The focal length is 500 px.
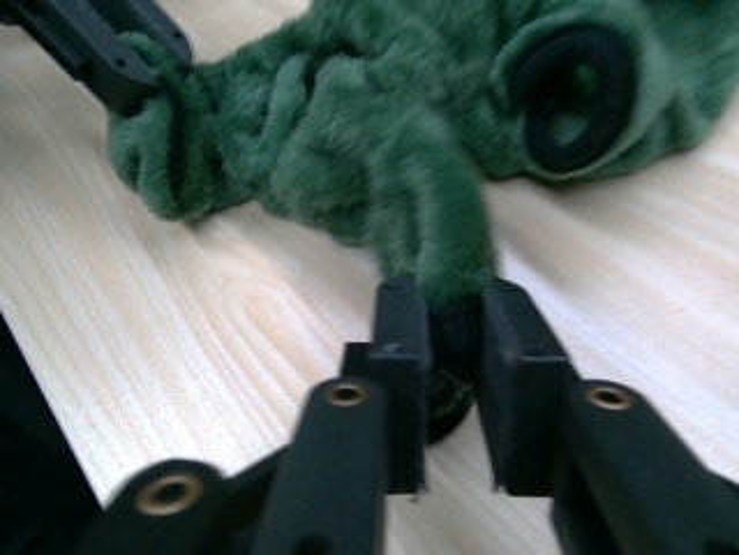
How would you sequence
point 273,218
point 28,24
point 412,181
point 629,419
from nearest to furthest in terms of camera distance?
point 629,419 < point 412,181 < point 28,24 < point 273,218

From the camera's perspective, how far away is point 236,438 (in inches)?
6.06

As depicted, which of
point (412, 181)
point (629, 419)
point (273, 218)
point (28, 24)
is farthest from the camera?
point (273, 218)

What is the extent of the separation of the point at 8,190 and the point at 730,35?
0.321m

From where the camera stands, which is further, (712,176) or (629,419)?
(712,176)

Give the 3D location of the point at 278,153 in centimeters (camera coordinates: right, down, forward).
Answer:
(-3.1, -4.3, 17.6)

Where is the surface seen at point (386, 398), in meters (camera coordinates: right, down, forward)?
(0.002, 0.016, 0.068)

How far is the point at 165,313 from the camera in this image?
185mm

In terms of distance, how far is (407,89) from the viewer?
0.532ft

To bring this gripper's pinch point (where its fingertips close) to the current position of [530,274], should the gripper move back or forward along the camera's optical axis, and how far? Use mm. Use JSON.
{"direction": "forward", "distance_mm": 54}

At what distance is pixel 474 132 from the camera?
176 millimetres

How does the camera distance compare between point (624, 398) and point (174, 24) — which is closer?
point (624, 398)

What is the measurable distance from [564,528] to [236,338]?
0.127 metres

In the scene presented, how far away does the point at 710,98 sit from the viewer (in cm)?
18.7

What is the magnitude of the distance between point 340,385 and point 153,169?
13.3 centimetres

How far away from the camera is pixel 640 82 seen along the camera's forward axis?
5.11 inches

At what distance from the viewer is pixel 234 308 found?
0.591 ft

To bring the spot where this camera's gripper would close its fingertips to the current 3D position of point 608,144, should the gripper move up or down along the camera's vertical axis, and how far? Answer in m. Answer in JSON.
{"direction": "up", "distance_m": 0.045}

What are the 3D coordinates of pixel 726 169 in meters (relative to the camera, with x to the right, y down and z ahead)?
(0.130, -0.039, 0.174)

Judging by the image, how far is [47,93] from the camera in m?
0.284

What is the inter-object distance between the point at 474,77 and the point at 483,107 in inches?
0.46

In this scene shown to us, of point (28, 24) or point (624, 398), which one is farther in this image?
point (28, 24)

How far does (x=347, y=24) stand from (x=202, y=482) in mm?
153

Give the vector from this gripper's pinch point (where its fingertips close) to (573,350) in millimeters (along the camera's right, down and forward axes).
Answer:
(47, 16, 37)

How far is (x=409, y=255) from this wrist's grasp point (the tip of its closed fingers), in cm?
1.5

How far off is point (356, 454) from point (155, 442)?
123mm

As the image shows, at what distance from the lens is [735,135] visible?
0.182 m
